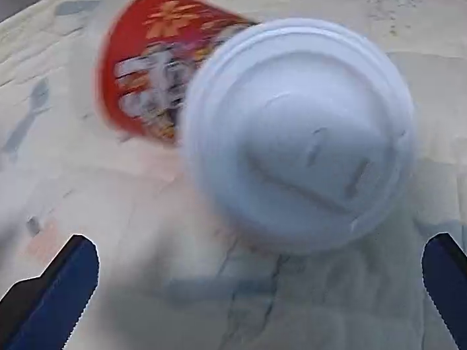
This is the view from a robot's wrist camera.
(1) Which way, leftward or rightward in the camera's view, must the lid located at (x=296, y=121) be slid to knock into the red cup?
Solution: leftward
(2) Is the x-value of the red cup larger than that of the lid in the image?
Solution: no
